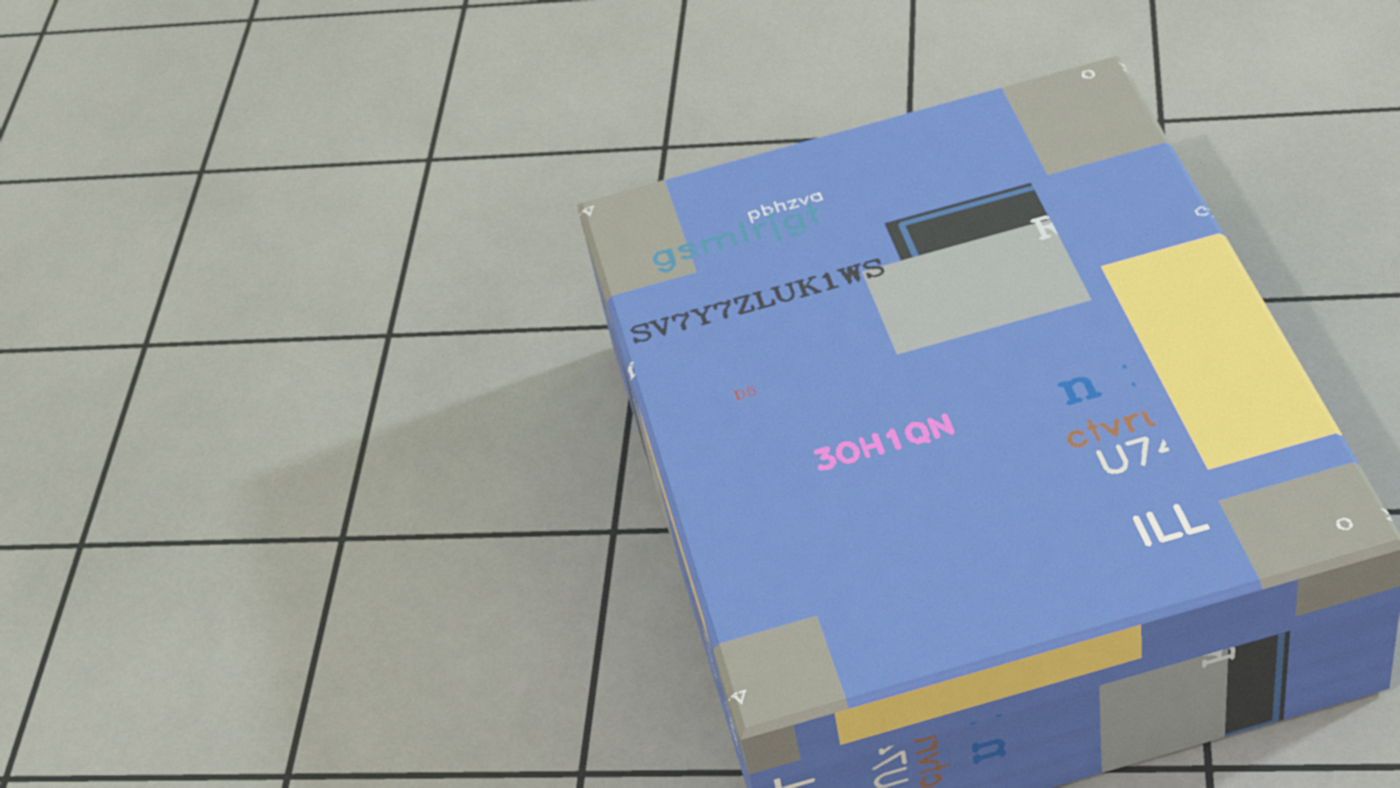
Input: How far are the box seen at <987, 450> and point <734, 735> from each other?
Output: 4.3 centimeters
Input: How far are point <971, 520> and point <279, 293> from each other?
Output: 12.5 centimeters
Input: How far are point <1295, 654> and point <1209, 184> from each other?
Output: 9.0 centimeters
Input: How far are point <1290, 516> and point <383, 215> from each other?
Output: 15.1 centimeters
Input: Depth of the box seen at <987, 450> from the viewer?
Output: 26.2 centimeters
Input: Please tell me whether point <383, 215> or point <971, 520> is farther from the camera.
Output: Point <383, 215>
